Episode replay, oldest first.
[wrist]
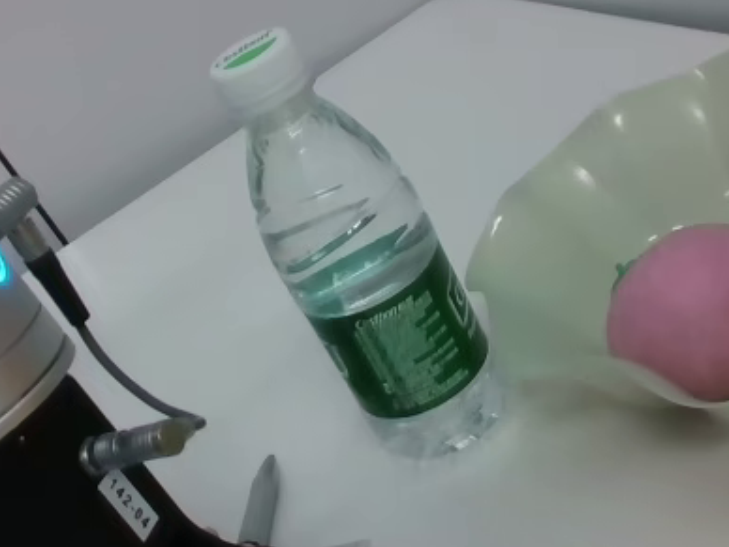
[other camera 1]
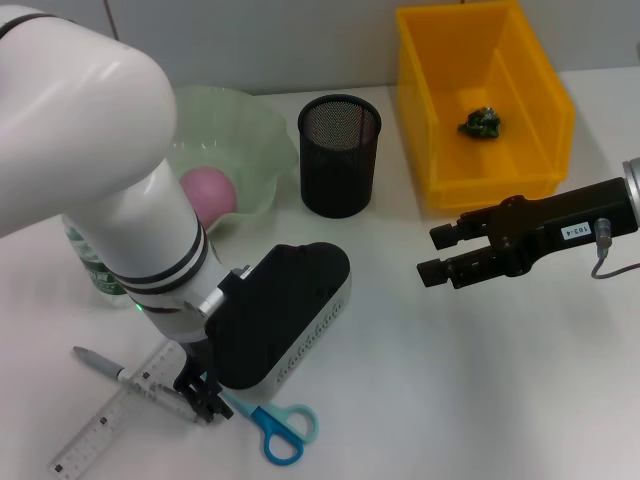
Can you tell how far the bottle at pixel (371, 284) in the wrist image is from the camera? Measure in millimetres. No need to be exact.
Approximately 411 millimeters.
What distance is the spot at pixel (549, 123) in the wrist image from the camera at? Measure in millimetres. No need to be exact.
Approximately 646 millimeters.
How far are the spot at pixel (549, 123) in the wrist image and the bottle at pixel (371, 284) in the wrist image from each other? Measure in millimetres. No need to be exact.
Approximately 271 millimeters.
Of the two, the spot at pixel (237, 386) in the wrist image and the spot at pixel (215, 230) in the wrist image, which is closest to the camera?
The spot at pixel (237, 386) in the wrist image.
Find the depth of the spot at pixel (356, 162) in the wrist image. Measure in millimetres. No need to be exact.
Approximately 404 millimeters.
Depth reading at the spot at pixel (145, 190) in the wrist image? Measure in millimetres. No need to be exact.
Approximately 876 millimeters.
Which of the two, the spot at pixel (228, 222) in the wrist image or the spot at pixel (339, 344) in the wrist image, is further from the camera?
The spot at pixel (228, 222) in the wrist image.
